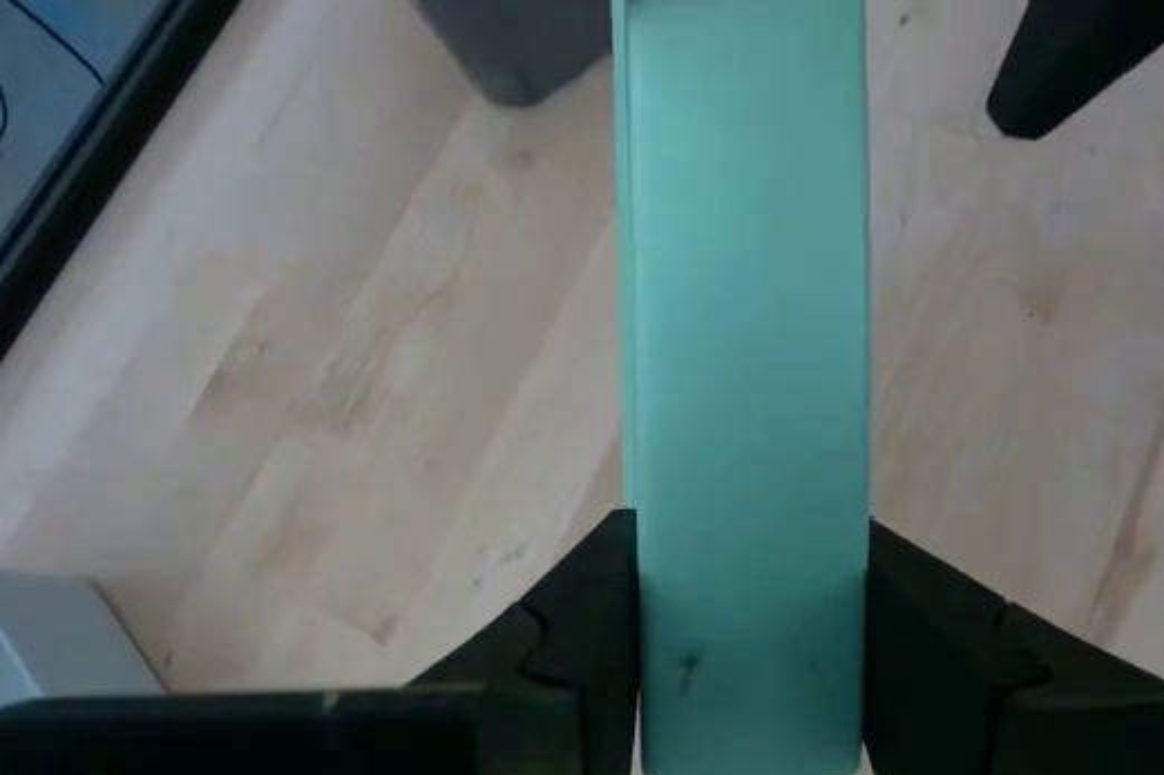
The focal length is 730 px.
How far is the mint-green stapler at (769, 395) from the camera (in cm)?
8.3
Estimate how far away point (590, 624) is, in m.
0.071
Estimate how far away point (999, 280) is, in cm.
28.7
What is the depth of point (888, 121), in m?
0.311
